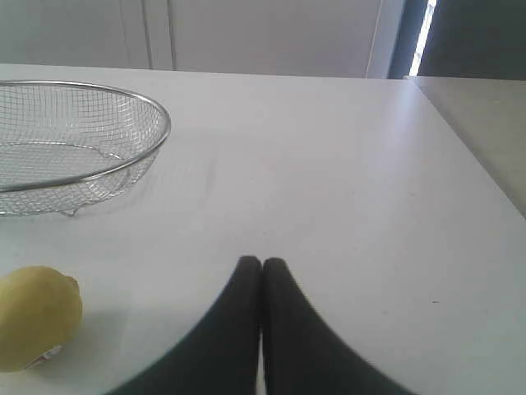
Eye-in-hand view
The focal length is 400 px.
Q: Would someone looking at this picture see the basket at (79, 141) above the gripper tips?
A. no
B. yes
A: B. yes
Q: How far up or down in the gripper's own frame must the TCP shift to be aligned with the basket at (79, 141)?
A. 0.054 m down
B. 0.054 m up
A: A. 0.054 m down
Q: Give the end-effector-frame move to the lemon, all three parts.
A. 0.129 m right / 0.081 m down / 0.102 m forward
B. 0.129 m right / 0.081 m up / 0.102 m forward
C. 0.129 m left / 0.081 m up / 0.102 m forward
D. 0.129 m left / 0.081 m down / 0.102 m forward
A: D. 0.129 m left / 0.081 m down / 0.102 m forward
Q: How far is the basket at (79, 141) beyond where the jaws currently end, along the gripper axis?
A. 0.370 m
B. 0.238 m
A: A. 0.370 m
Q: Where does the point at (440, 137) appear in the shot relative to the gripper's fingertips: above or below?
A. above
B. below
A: A. above
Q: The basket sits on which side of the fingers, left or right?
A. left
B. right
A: A. left
